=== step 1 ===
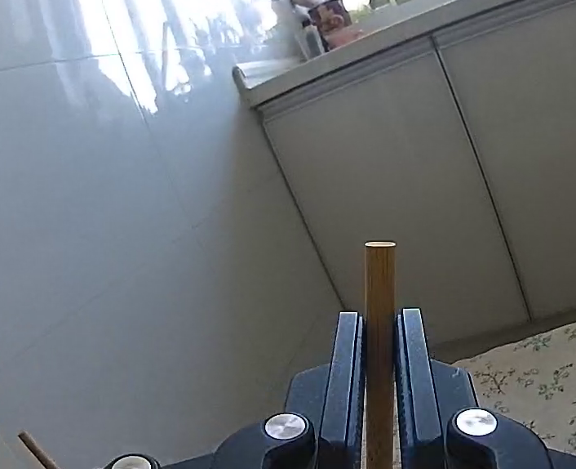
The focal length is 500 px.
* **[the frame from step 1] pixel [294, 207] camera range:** 1120 millimetres
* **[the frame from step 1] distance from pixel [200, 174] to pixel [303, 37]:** 697 millimetres
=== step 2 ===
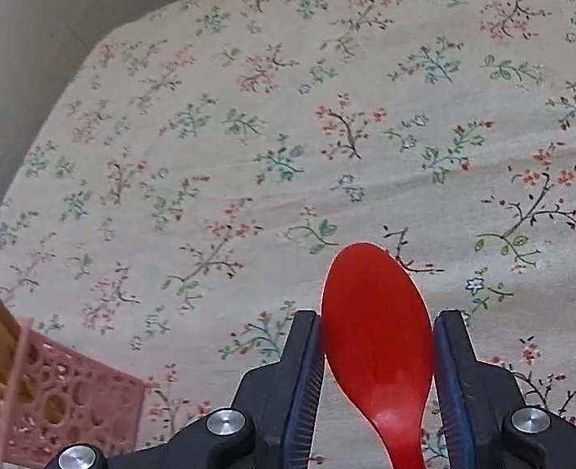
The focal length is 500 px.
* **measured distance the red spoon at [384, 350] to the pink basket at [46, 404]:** 195 millimetres
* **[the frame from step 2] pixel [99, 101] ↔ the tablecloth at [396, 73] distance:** 323 millimetres
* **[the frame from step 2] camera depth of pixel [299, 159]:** 341 millimetres
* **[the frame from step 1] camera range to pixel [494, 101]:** 880 millimetres
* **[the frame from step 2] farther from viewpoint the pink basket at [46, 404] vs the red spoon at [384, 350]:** the pink basket
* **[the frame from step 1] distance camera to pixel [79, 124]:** 632 millimetres
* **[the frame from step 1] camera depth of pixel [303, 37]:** 1344 millimetres
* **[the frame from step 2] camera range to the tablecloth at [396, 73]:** 343 millimetres
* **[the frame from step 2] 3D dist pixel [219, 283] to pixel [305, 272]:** 59 millimetres
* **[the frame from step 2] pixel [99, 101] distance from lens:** 498 millimetres
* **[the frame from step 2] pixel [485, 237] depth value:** 256 millimetres
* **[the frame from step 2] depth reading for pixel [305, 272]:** 296 millimetres
